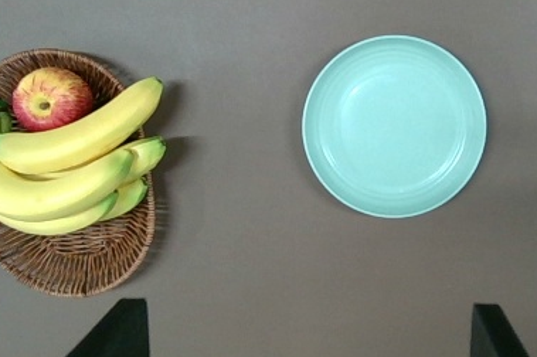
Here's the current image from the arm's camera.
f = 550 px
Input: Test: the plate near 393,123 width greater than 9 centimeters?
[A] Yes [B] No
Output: A
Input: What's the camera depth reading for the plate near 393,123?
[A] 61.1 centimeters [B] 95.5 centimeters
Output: A
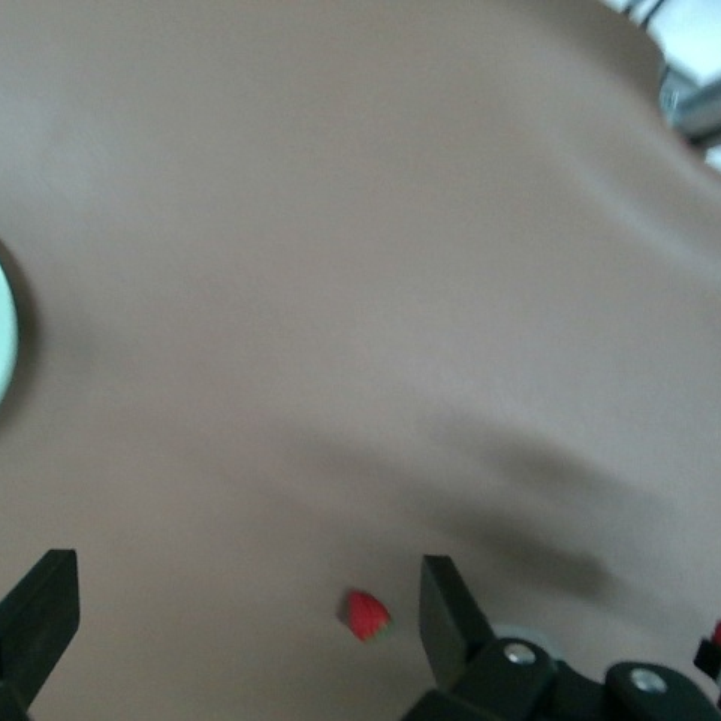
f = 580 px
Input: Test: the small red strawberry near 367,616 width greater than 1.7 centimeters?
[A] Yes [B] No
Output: A
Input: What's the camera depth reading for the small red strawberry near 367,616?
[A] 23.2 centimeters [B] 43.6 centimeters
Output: B
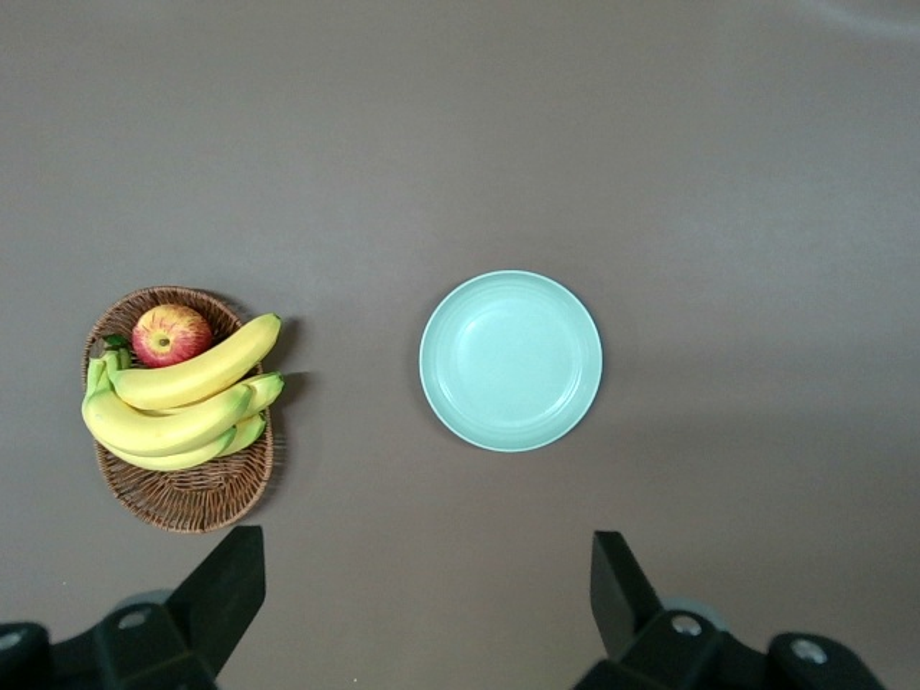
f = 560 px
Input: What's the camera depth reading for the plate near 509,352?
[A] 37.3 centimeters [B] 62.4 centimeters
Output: B
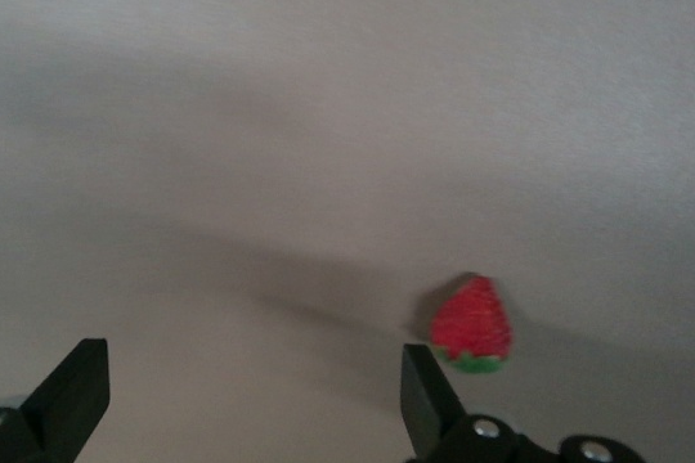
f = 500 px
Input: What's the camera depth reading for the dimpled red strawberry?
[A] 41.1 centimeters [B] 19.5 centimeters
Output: B
